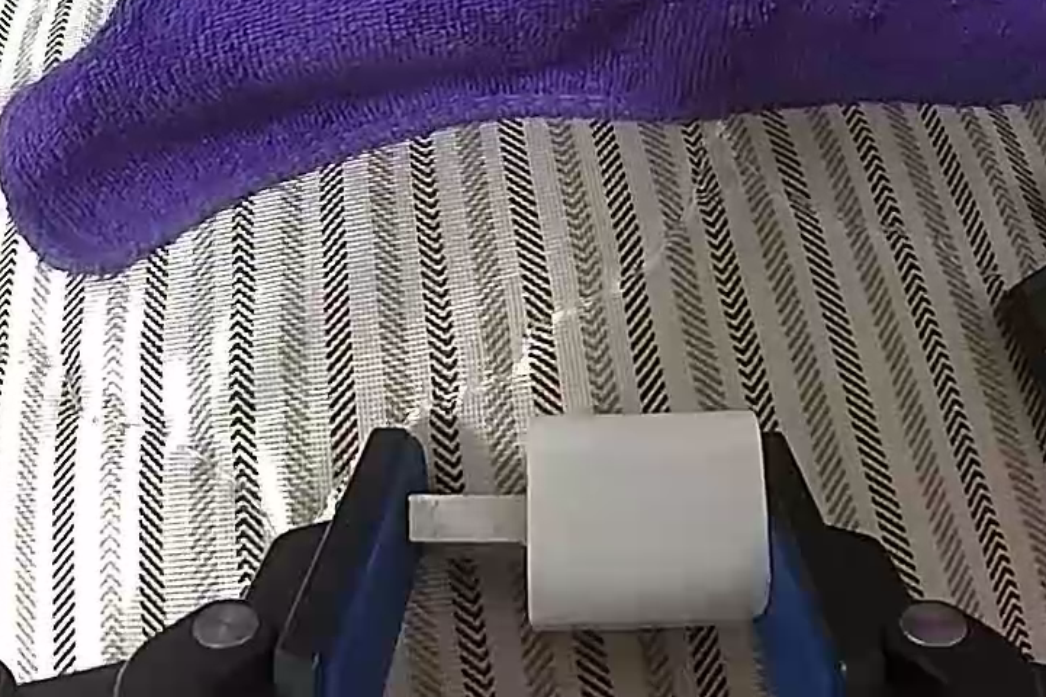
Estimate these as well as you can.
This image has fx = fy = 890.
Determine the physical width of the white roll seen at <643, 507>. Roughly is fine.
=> around 3 centimetres
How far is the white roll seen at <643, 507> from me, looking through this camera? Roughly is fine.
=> around 10 centimetres
